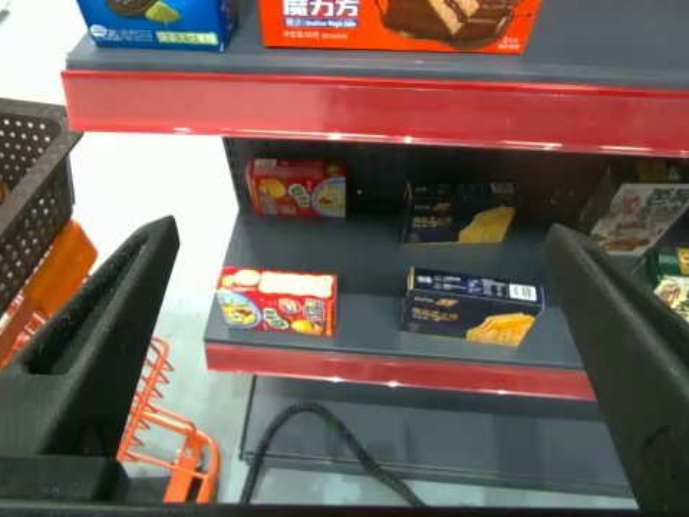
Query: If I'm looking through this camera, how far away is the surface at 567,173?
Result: The camera is 28.1 in from the surface at 567,173.
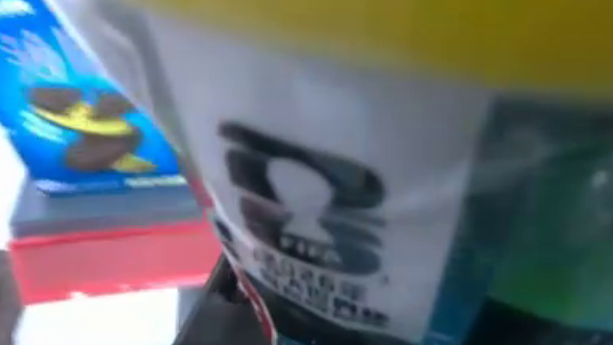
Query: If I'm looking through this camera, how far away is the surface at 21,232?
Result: The camera is 12.6 in from the surface at 21,232.
